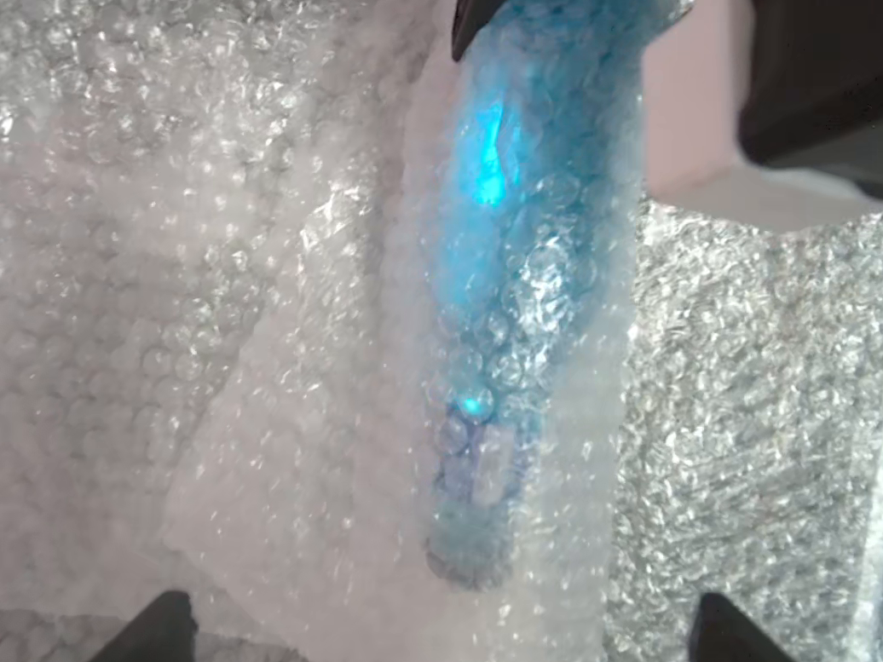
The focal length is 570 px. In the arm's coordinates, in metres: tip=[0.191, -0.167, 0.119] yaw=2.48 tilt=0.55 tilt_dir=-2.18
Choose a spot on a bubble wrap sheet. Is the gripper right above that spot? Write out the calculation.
Bubble wrap sheet: pixel (171, 194)
Where the gripper would land: (449, 475)
Gap right in the image ≈ -0.104 m
Gap up in the image ≈ 0.096 m
Image right, in the arm's axes = (cos(yaw), sin(yaw)) = (cos(2.48), sin(2.48)) = (-0.789, 0.614)
Image up, in the arm's axes = (-sin(yaw), cos(yaw)) = (-0.614, -0.789)
Move = gap right · image right + gap up · image up = -0.104 · (-0.789, 0.614) + 0.096 · (-0.614, -0.789) = (0.023, -0.140) m
Target = tip + move = (0.191, -0.167) + (0.023, -0.140) = (0.214, -0.307) m
Length of the move = √(0.023² + (-0.140)²) = 0.142 m
Lined up (within 0.02 m)? 0.142 ≥ 0.02, so no
